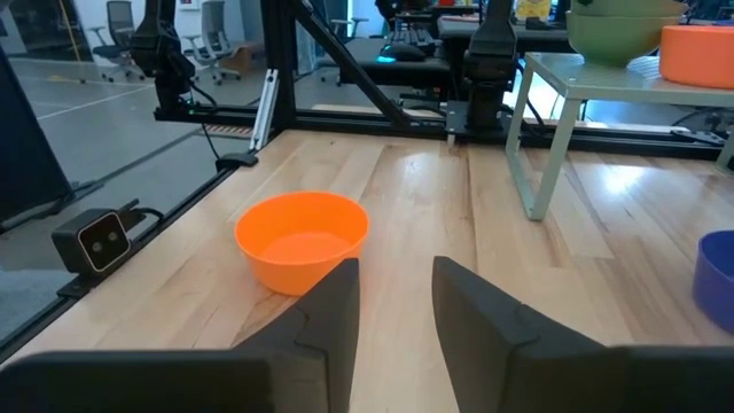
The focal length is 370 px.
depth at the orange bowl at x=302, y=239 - 0.387 m
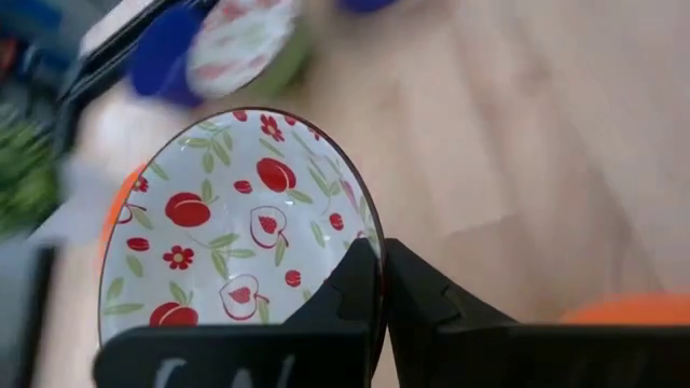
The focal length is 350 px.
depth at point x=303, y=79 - 0.336 m
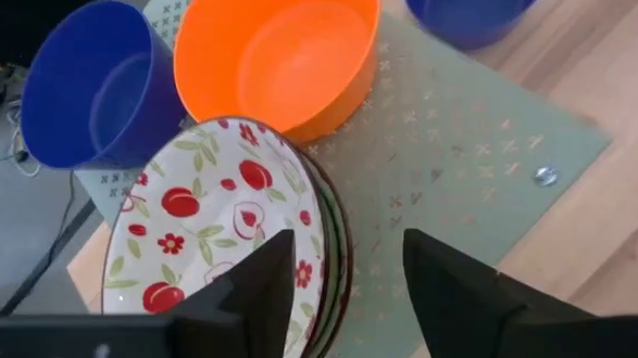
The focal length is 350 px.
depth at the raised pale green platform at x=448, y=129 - 0.189 m
